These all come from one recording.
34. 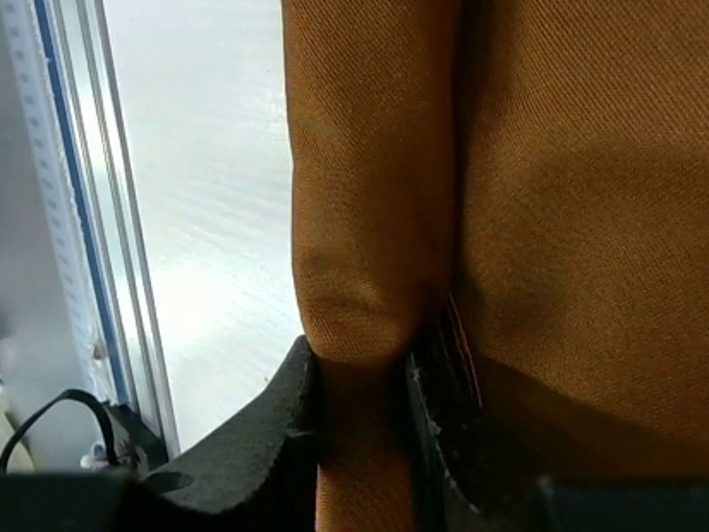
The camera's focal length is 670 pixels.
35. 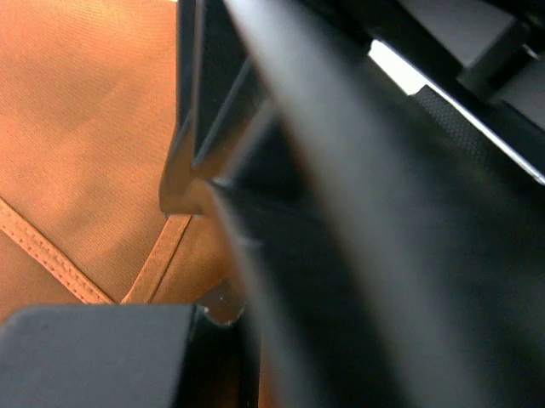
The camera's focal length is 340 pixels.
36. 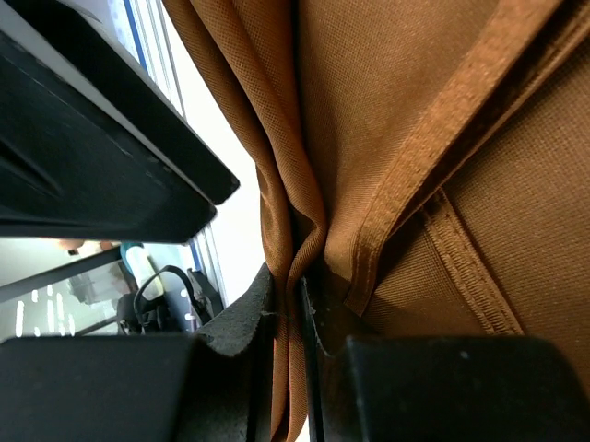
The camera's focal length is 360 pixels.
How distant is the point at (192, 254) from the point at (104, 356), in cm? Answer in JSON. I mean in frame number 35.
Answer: {"estimate_cm": 12.1}
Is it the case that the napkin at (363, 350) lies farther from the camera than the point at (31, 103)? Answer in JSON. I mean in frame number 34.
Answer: {"estimate": false}
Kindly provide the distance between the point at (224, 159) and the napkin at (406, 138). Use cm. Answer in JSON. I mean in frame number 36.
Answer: {"estimate_cm": 13.4}
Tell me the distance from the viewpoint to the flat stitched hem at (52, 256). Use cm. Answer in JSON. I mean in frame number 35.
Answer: {"estimate_cm": 13.7}
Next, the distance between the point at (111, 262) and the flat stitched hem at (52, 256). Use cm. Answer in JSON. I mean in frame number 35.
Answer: {"estimate_cm": 2.3}
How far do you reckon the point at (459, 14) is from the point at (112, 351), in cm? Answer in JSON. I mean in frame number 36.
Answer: {"estimate_cm": 8.4}
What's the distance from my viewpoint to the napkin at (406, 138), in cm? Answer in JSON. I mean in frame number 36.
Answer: {"estimate_cm": 8.7}
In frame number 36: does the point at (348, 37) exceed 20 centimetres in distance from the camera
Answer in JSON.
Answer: {"estimate": false}
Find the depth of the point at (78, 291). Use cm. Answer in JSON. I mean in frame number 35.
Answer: {"estimate_cm": 13.7}
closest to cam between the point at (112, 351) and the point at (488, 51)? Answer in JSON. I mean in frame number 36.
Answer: {"estimate": "point at (112, 351)"}
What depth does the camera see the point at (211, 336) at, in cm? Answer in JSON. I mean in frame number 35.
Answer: {"estimate_cm": 4.2}
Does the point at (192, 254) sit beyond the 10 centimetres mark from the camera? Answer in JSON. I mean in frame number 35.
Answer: {"estimate": true}
